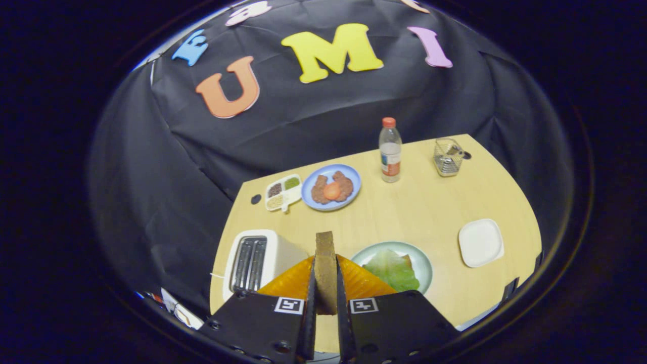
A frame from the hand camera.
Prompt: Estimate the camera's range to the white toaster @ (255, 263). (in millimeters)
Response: Around 240 millimeters.

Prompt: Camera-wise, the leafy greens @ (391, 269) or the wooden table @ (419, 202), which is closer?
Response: The leafy greens.

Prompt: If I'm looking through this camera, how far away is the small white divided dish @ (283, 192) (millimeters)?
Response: Around 594 millimeters.

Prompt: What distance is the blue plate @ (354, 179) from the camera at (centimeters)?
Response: Around 54.2 centimeters.

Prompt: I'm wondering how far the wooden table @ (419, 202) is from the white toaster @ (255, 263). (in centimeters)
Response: Around 44.8 centimeters.

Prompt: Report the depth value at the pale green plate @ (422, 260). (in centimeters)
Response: Around 27.9 centimeters.

